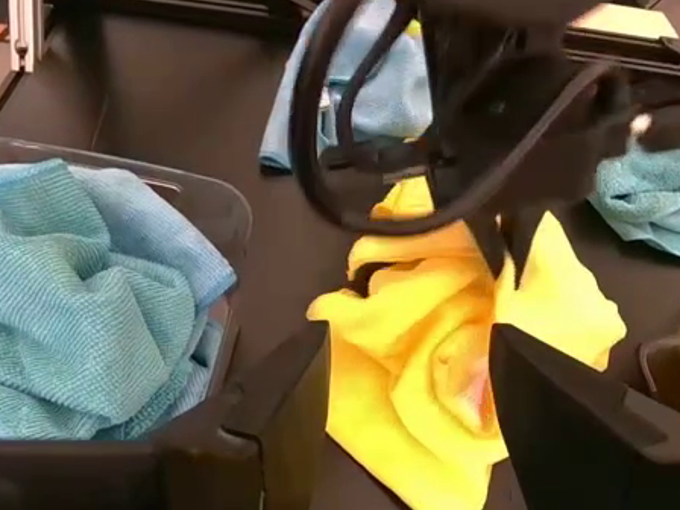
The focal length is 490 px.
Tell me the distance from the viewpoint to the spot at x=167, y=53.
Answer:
It's 495 mm away.
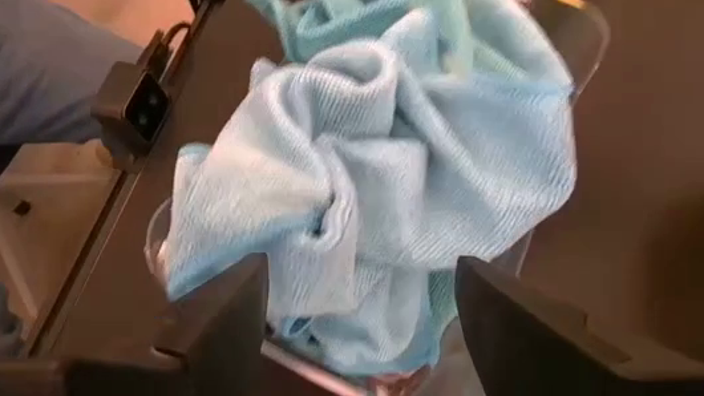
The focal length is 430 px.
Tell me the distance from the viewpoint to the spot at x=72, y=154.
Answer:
It's 1140 mm away.
